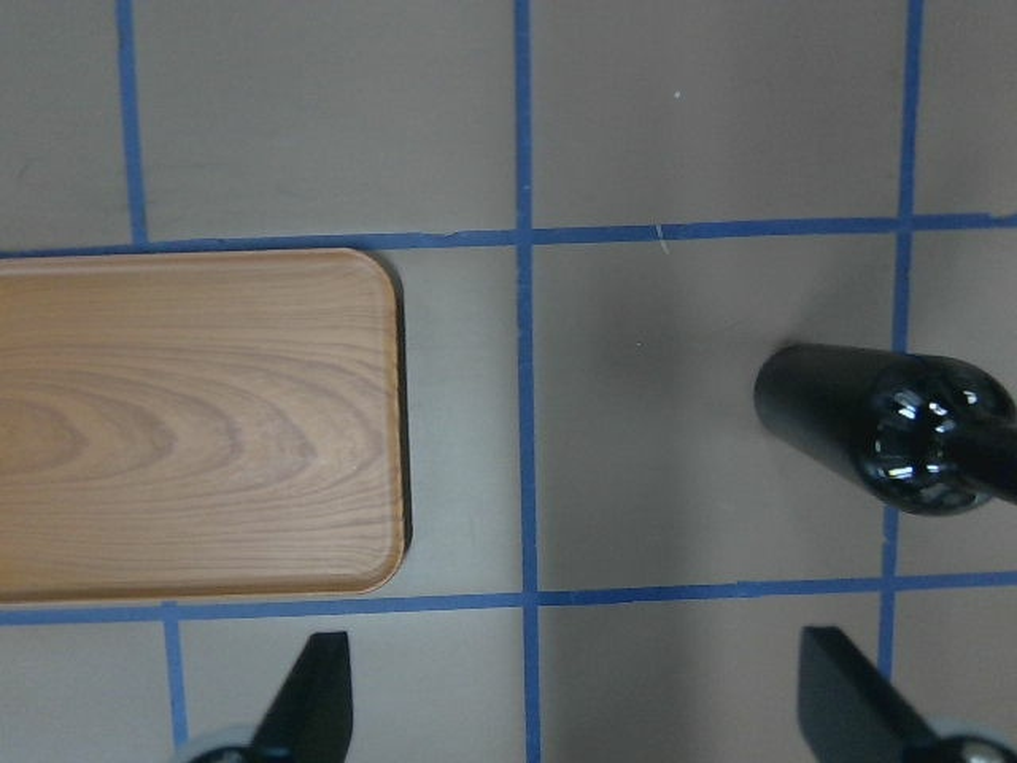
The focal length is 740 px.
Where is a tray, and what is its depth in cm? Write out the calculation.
Pixel: (202, 412)
Opposite edges: (195, 254), (204, 595)
Span in pixels = sqrt((204 - 195)^2 + (595 - 254)^2) = 341 px
True span ≈ 22.5 cm
Depth = focal length * true span / span in pixels = 740 * 22.5 / 341 = 48.8 cm
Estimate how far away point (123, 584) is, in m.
0.49
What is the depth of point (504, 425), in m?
0.48
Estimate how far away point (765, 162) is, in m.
0.47
